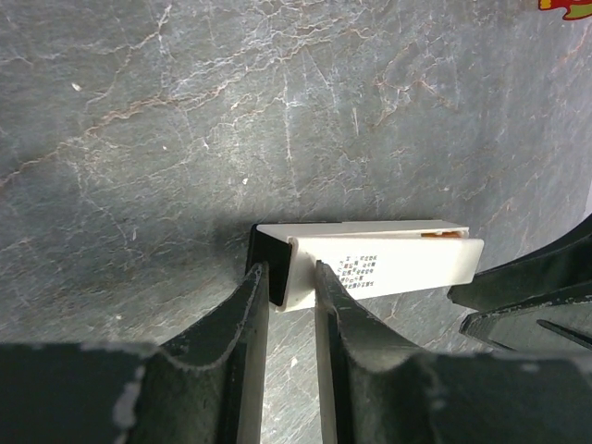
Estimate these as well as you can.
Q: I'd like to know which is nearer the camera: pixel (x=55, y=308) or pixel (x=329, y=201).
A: pixel (x=55, y=308)
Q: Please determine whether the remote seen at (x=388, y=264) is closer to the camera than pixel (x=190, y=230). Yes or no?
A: no
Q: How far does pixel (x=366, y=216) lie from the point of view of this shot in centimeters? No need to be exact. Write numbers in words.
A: twenty-one centimetres
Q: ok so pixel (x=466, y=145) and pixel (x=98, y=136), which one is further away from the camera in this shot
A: pixel (x=466, y=145)
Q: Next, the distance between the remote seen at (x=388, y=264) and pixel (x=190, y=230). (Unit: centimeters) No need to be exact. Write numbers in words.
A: nine centimetres
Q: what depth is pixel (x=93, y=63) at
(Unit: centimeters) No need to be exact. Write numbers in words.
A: eleven centimetres
